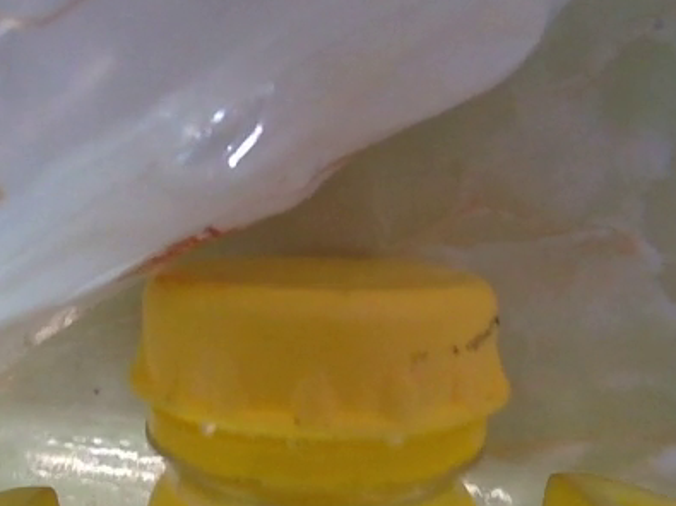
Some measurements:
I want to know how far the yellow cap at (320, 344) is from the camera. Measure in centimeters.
About 6 cm
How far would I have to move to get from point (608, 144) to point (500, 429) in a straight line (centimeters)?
About 5 cm
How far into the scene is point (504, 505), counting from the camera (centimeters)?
About 11 cm
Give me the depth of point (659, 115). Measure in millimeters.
About 93 mm
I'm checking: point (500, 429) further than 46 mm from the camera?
Yep
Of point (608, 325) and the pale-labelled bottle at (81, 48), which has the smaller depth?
The pale-labelled bottle at (81, 48)
